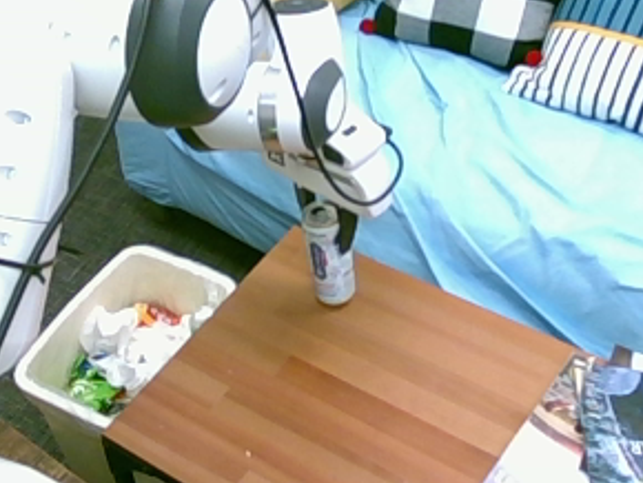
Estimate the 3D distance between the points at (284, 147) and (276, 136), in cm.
1.9
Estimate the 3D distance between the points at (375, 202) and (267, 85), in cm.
21.6
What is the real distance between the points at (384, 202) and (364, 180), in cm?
4.9
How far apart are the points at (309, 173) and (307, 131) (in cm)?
19.9
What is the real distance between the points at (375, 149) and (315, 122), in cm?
13.7
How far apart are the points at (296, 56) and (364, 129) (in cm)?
14.6
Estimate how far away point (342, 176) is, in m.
1.05
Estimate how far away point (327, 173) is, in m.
1.06
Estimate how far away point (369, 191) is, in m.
1.02
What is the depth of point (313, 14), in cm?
91.8
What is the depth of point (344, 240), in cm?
113.8
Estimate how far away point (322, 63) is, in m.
0.91
